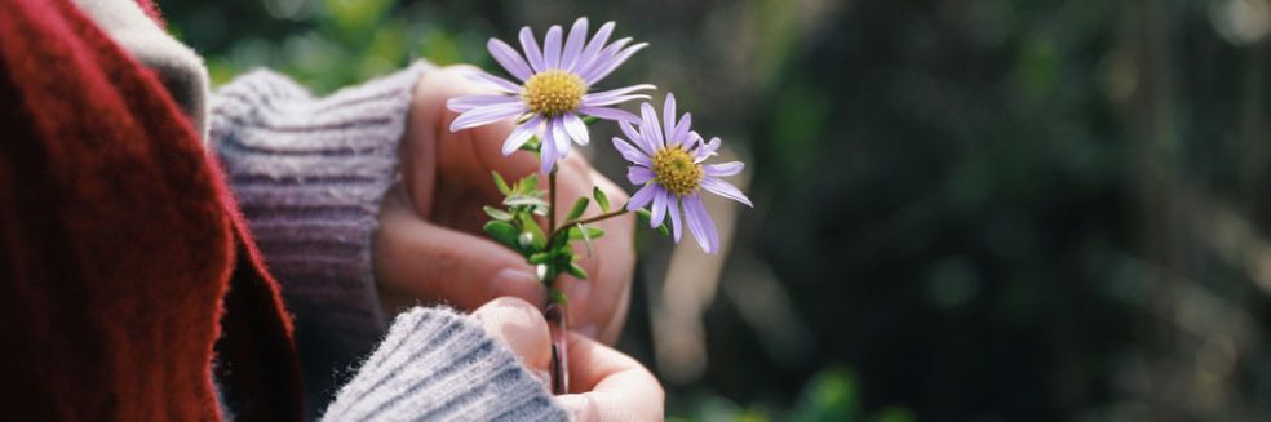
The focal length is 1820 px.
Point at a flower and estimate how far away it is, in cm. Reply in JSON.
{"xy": [550, 88], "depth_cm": 54.5}
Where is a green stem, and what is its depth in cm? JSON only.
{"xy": [584, 222], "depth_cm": 56.1}
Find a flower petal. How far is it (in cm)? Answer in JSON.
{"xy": [486, 115], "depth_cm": 53.8}
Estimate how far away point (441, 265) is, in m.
0.644
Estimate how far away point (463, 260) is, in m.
0.636
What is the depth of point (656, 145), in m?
0.536
